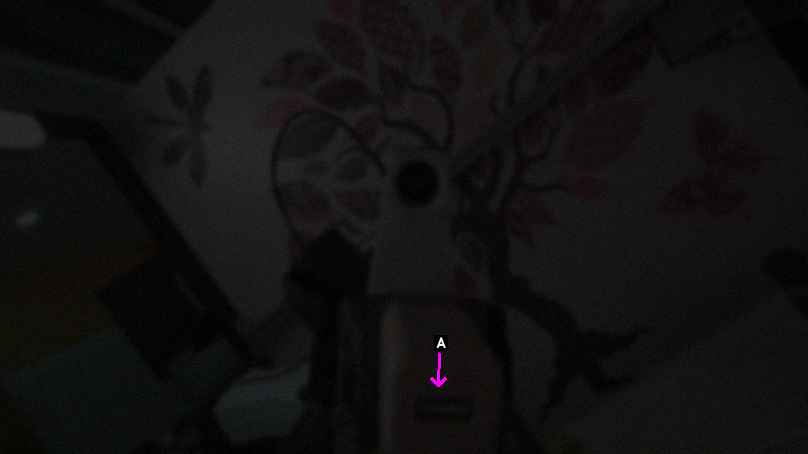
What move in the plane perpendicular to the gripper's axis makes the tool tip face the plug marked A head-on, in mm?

Right: 6 millimeters; up: 22 millimeters

